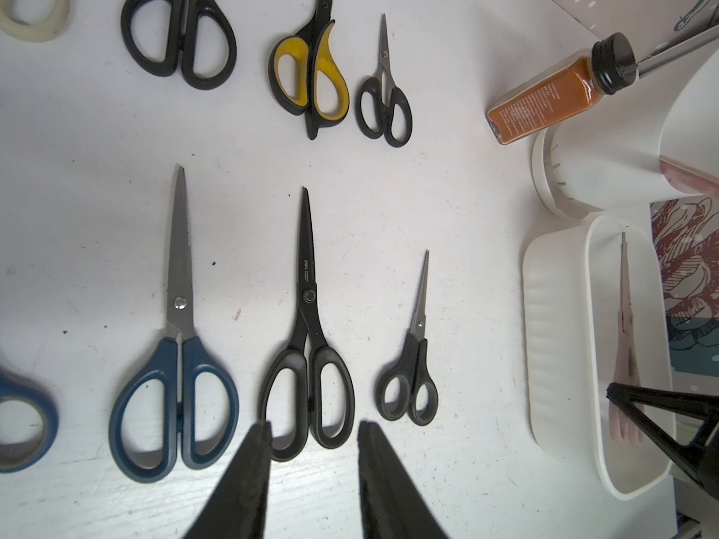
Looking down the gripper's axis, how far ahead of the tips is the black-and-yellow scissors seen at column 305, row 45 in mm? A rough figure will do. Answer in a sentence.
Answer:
To be level with the black-and-yellow scissors seen at column 305, row 45, the gripper must still advance 213 millimetres.
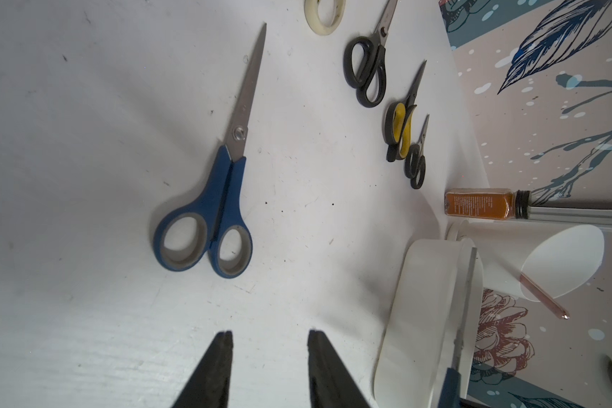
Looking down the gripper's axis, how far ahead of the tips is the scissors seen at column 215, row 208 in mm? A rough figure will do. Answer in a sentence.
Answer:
To be level with the scissors seen at column 215, row 208, the gripper must still advance 74 millimetres.
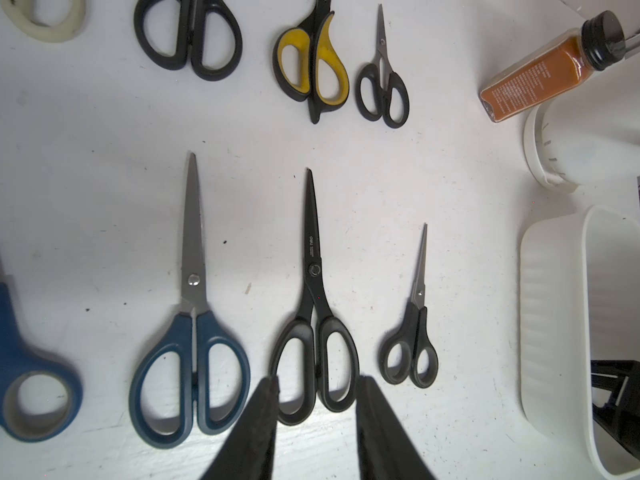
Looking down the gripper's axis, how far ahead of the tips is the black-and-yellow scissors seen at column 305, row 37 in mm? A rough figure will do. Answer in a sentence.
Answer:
To be level with the black-and-yellow scissors seen at column 305, row 37, the gripper must still advance 201 millimetres.
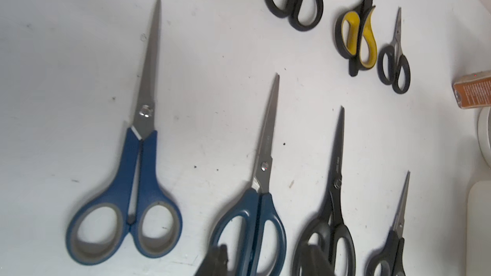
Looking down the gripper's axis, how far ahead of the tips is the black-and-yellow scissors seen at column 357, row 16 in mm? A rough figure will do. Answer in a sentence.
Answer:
To be level with the black-and-yellow scissors seen at column 357, row 16, the gripper must still advance 253 millimetres.
